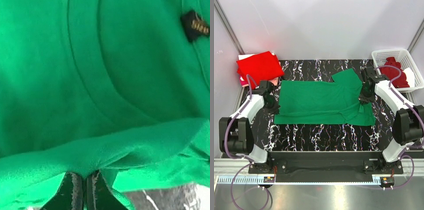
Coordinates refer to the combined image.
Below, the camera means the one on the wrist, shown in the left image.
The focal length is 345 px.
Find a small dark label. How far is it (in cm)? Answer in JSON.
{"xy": [196, 24], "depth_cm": 19.9}
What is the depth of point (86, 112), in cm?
24.2
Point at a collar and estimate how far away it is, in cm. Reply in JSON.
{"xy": [83, 51], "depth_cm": 21.9}
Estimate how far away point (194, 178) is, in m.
0.241
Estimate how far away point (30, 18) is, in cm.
21.3
